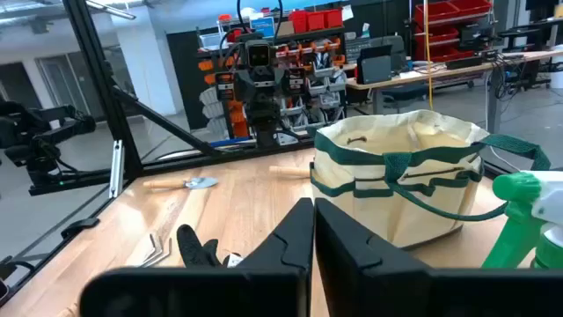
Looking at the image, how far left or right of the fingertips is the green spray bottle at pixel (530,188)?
Close to 113 mm to the right.

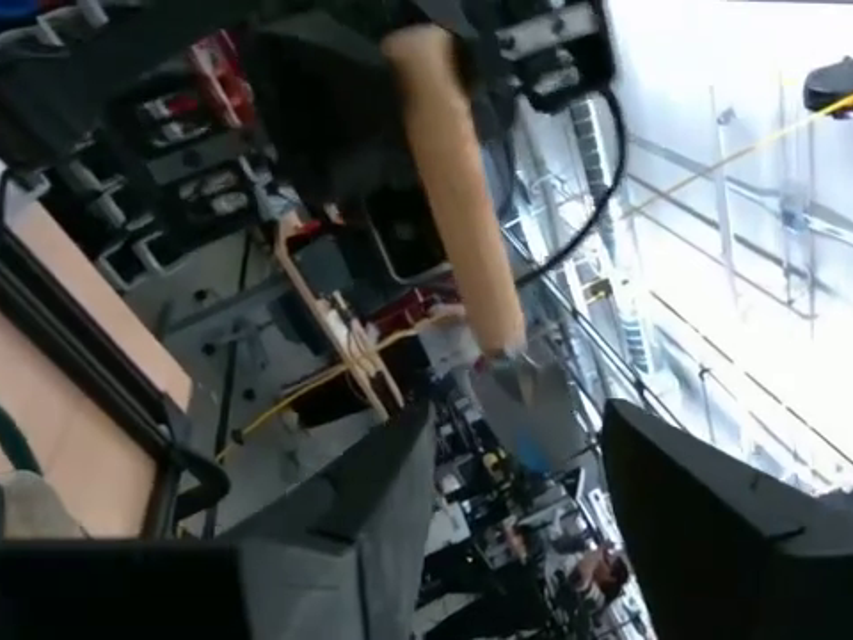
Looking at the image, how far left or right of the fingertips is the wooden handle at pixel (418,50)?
Close to 21 mm to the left.

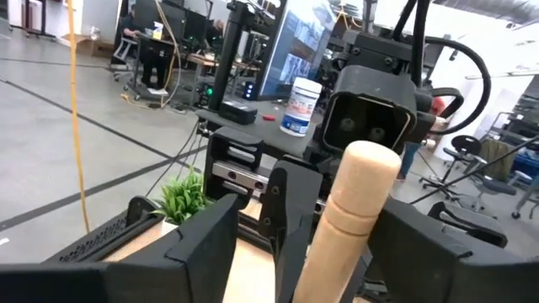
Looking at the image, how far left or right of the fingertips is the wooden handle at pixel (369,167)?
Close to 18 mm to the right.

